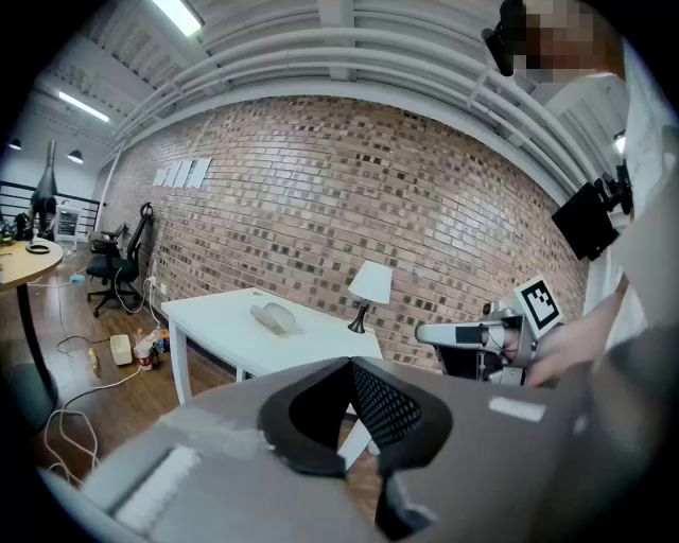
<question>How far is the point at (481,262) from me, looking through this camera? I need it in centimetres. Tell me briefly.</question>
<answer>In camera coordinates, the point at (481,262) has a depth of 83.5 cm.</answer>
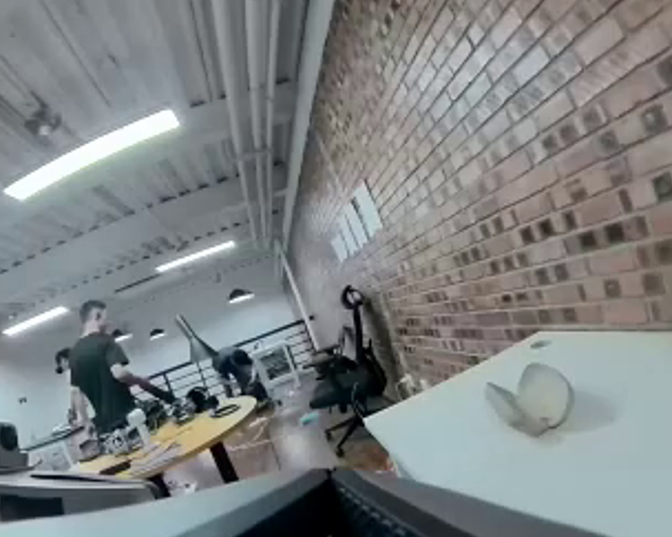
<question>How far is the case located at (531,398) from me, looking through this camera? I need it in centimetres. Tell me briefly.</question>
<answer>In camera coordinates, the case located at (531,398) has a depth of 49.7 cm.</answer>
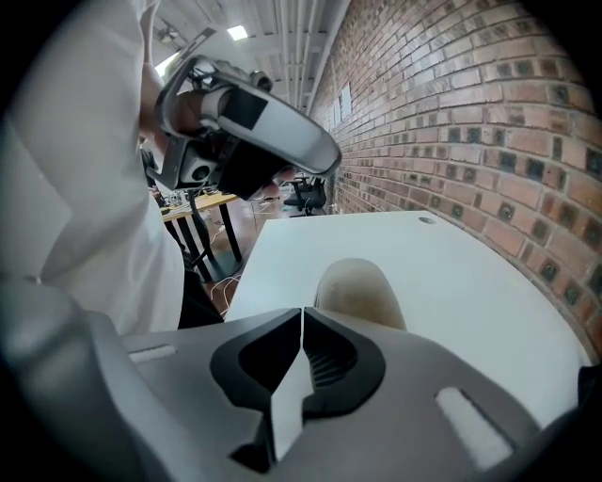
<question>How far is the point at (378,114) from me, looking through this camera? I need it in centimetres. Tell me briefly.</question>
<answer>In camera coordinates, the point at (378,114) has a depth of 60.6 cm.</answer>
